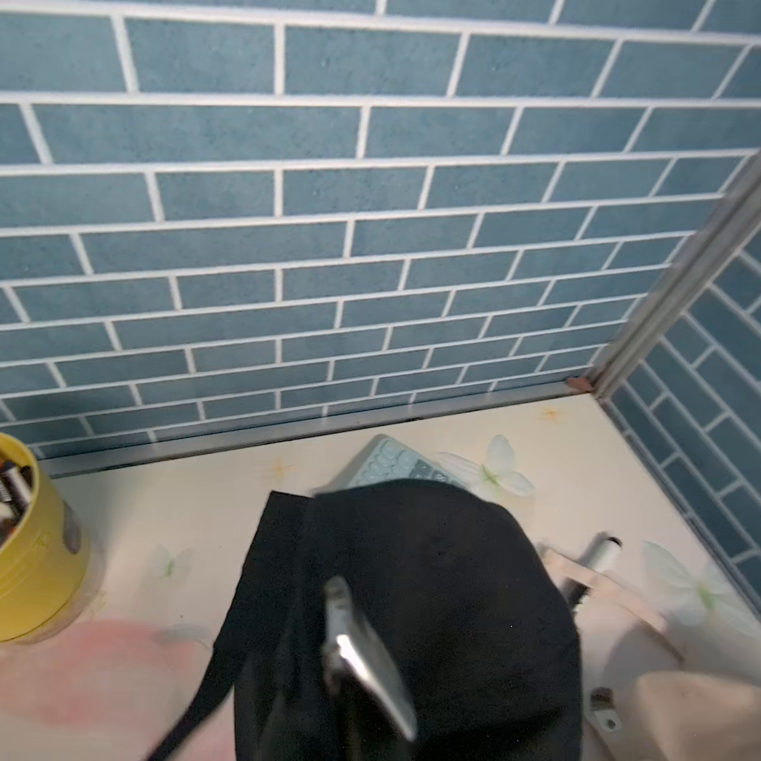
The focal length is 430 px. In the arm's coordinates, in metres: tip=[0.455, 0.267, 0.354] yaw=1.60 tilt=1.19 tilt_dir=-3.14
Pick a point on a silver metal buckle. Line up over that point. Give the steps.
Silver metal buckle: pixel (365, 659)
Spot straight below the gripper: (293, 754)
Error right in the image ≈ 0.007 m
Error up in the image ≈ -0.006 m (measured parallel to the ground, though from here the point appears above the landing spot)
Image right, in the arm's axes = (cos(yaw), sin(yaw)) = (cos(1.60), sin(1.60)) = (-0.029, 1.000)
Image up, in the arm's axes = (-sin(yaw), cos(yaw)) = (-1.000, -0.029)
Move = error right × image right + error up × image up = 0.007 × (-0.029, 1.000) + (-0.006) × (-1.000, -0.029) = (0.006, 0.007) m
Target = tip + move = (0.455, 0.267) + (0.006, 0.007) = (0.461, 0.274) m
Distance to move = √(0.006² + 0.007²) = 0.009 m
Lined up already (within 0.02 m)? 0.009 < 0.02, so yes
